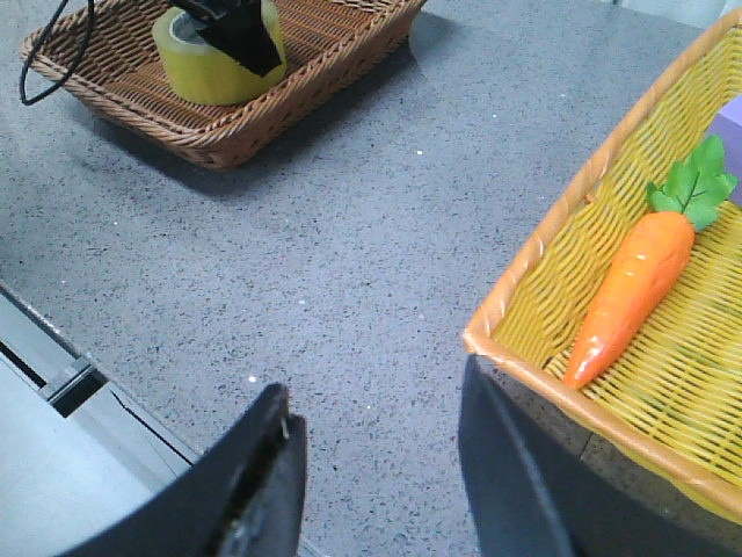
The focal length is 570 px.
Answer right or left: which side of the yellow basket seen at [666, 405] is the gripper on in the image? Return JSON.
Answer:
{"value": "left"}
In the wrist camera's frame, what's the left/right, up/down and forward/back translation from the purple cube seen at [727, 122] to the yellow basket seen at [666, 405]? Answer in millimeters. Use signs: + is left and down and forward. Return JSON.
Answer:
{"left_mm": 72, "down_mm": 171, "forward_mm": -61}
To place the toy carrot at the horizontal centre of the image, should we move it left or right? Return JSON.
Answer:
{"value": "left"}
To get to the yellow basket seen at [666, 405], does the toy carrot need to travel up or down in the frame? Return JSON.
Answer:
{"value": "down"}
